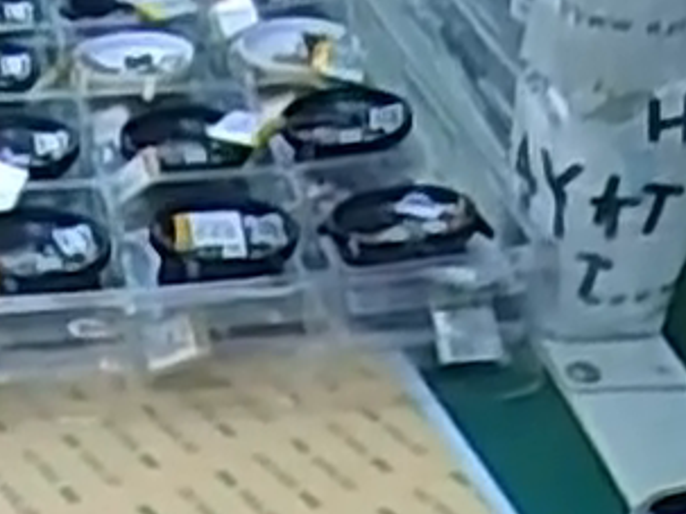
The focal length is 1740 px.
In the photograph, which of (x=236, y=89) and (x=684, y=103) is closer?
(x=684, y=103)

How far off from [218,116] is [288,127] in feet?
0.09

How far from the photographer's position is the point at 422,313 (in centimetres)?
50.2

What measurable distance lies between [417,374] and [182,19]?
0.22m

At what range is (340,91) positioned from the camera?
0.61 metres

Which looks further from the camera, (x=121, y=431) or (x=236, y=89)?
(x=236, y=89)

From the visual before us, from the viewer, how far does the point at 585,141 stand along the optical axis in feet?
1.65

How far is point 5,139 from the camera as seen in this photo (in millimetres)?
577

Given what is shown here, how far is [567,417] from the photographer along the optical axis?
1.722ft

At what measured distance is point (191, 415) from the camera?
48.6 centimetres

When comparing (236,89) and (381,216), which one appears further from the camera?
(236,89)

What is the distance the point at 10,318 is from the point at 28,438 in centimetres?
3.3

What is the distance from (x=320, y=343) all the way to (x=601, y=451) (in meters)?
0.09

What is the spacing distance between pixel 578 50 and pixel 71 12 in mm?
256

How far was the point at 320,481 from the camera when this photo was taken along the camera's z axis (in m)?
0.47

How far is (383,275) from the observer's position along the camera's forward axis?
1.655ft

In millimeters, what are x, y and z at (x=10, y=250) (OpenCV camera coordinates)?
(-98, -2, 505)

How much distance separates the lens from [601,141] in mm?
502

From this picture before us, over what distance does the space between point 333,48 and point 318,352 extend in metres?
0.17

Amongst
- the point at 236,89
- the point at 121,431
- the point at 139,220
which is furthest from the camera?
the point at 236,89

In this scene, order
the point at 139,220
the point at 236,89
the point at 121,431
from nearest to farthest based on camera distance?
the point at 121,431 → the point at 139,220 → the point at 236,89

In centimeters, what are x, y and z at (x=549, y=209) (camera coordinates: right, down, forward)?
(6.1, -1.4, 52.2)

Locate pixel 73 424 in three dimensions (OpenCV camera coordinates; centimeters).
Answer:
(-7.4, 4.6, 47.7)
